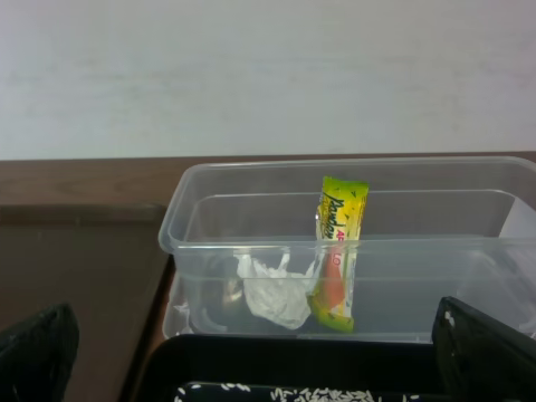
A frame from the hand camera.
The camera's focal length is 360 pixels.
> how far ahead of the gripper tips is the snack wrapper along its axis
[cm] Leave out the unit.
22.6
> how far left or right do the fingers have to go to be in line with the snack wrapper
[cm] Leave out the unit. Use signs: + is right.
8.5
